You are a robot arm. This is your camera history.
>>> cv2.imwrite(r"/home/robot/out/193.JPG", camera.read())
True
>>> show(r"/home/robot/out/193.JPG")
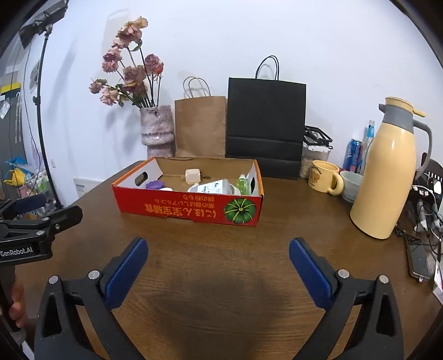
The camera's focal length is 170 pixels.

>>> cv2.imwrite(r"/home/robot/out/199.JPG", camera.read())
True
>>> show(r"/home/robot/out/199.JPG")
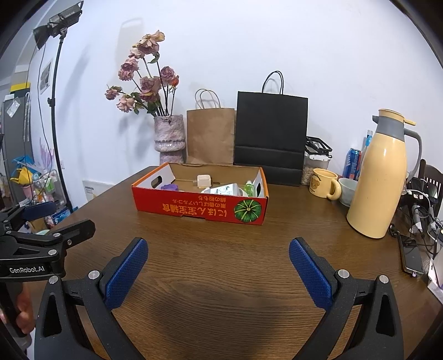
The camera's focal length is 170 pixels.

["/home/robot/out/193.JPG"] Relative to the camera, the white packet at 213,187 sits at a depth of 339 mm.
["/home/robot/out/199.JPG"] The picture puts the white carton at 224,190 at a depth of 390 mm.
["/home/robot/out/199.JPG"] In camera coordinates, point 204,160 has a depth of 681 mm.
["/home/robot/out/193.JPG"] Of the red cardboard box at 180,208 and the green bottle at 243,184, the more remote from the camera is the green bottle.
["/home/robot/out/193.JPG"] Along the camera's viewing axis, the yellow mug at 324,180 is 441 mm out.
